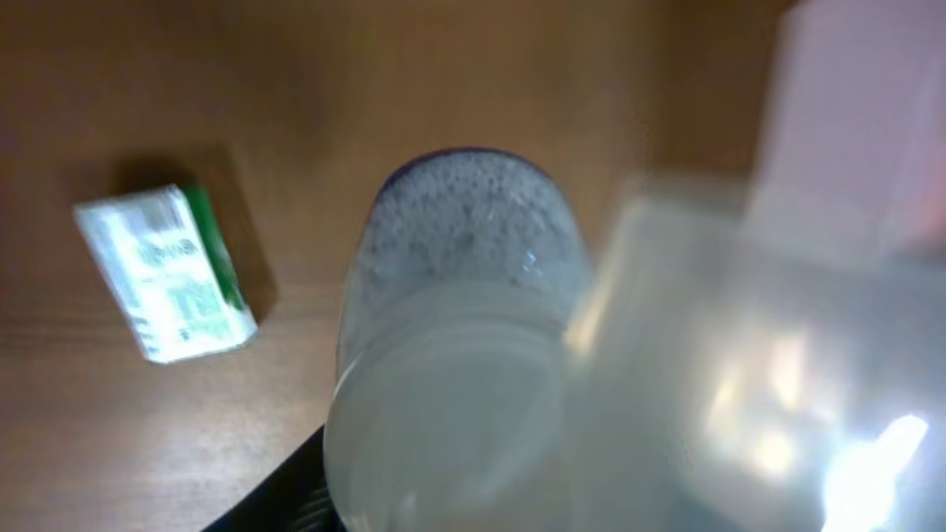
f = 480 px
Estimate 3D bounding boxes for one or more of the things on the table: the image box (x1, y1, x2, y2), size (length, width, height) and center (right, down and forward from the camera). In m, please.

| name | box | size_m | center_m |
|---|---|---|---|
| white and green box | [74, 186, 257, 364] | [0.087, 0.056, 0.028] | [-0.154, 0.002, 0.252] |

